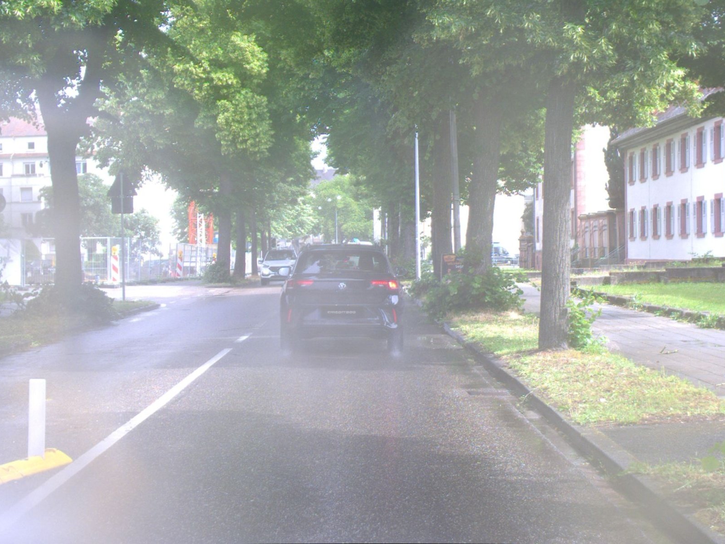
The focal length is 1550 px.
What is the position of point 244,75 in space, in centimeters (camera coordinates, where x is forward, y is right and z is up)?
(6406, -486, 803)

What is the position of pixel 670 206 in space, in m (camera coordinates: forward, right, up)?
(76.05, 15.10, 3.19)

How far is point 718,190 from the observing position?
64.8m

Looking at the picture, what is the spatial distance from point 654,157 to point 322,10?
46.2 metres

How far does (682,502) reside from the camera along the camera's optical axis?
28.1 ft

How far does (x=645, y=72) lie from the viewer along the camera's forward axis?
60.0 feet

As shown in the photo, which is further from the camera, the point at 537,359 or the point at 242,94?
the point at 242,94

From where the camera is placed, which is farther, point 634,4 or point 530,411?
point 634,4

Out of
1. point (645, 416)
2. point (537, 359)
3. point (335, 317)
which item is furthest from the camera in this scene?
point (335, 317)

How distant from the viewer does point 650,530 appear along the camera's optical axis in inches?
326

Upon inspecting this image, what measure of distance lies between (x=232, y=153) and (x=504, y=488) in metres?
60.5

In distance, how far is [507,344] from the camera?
2062 cm

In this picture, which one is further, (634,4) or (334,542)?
(634,4)

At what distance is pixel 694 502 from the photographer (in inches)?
333

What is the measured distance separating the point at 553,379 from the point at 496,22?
17.3 ft

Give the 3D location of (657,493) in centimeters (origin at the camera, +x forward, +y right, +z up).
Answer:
(918, 174, -130)

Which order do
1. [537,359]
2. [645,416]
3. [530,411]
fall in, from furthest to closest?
[537,359]
[530,411]
[645,416]

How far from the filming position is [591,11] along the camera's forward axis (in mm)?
19247

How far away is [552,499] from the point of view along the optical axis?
929cm

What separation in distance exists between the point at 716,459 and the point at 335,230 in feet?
38.1

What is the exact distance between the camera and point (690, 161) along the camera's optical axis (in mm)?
70995

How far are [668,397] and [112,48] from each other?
62.8ft

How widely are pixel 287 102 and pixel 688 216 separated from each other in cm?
2146
